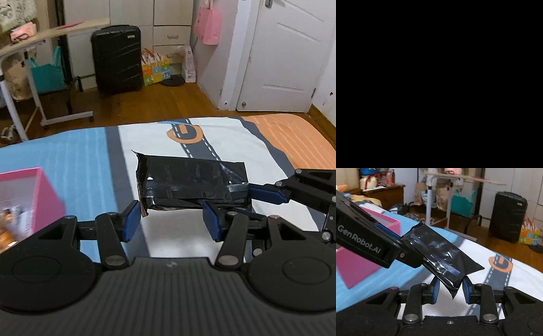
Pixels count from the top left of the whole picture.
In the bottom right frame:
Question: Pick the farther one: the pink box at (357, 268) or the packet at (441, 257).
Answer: the pink box

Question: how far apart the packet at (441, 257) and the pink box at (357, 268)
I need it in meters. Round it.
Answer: 0.25 m

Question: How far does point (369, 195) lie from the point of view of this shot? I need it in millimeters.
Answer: 1059 mm

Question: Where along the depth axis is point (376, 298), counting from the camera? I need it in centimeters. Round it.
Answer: 8 cm

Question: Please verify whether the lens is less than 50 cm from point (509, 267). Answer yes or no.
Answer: yes

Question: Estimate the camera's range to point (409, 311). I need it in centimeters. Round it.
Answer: 6 cm

